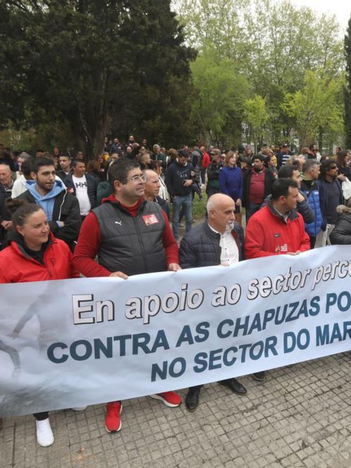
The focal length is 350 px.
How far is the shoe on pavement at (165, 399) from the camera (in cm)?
314.3
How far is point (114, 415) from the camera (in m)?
2.885
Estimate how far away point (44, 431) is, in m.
2.711
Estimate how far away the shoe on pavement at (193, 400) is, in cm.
313.3
